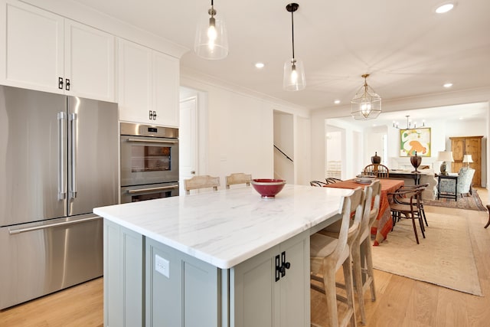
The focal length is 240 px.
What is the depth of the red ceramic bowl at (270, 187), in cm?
184.9
